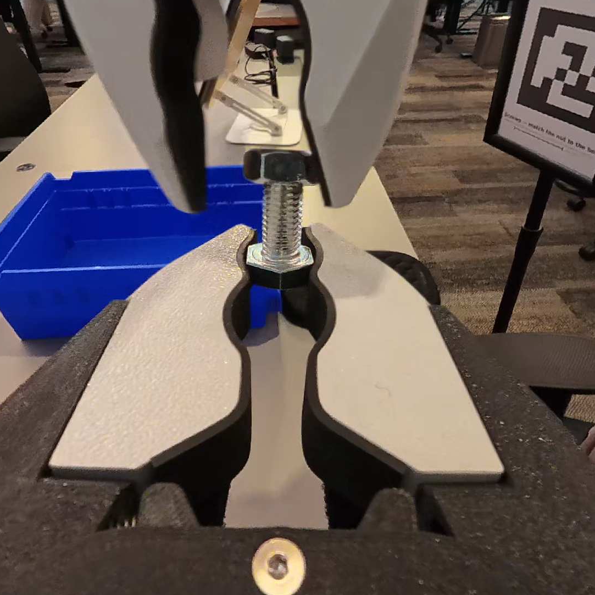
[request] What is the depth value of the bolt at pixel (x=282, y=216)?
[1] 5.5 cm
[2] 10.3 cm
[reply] 2
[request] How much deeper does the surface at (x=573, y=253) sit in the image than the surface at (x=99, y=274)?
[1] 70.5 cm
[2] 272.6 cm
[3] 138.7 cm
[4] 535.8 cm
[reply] 3
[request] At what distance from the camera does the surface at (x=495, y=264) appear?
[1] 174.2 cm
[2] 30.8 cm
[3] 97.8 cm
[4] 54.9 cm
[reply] 1
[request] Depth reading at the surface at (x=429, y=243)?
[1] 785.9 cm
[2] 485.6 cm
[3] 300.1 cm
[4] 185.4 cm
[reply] 4
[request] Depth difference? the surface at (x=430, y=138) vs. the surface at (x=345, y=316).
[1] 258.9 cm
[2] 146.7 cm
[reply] 1
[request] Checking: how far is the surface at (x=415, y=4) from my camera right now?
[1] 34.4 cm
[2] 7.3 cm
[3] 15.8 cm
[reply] 2
